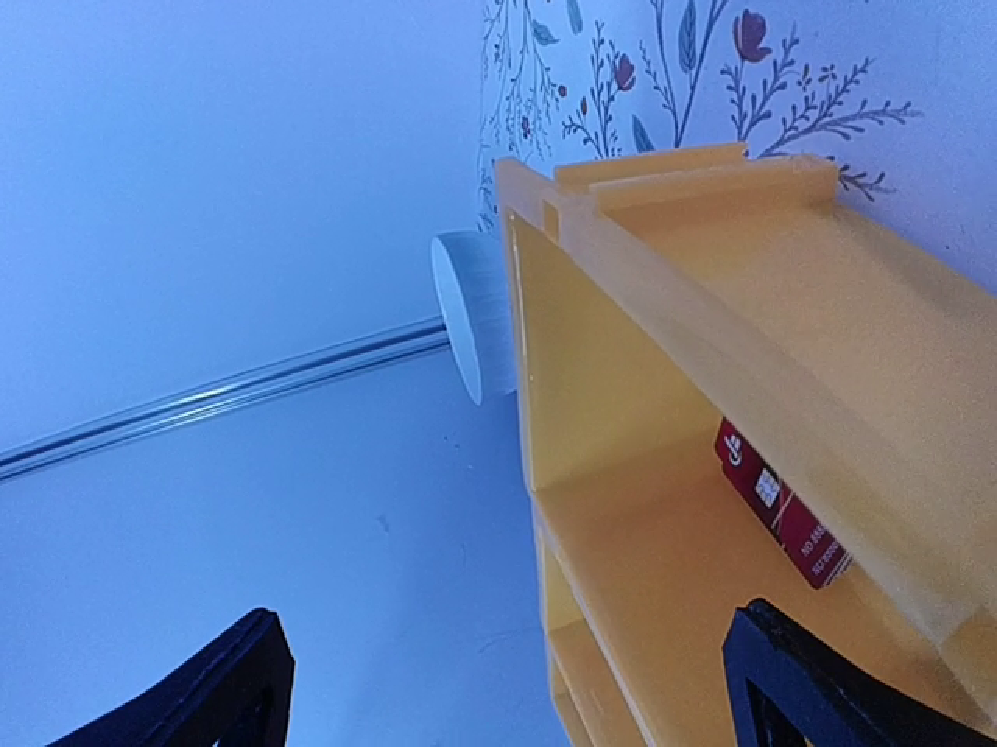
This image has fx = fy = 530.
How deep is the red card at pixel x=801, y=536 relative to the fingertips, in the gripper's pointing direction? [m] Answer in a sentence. Ignoring sideways offset, the red card at pixel x=801, y=536 is ahead of the fingertips along the approach axis by 0.033 metres.
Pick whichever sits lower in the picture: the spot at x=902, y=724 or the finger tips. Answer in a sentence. The spot at x=902, y=724 is lower in the picture.
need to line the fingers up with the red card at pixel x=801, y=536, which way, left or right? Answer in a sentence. Relative to the end effector, the red card at pixel x=801, y=536 falls on the right.
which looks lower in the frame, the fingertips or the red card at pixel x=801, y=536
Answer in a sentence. In the frame, the fingertips appear lower than the red card at pixel x=801, y=536.
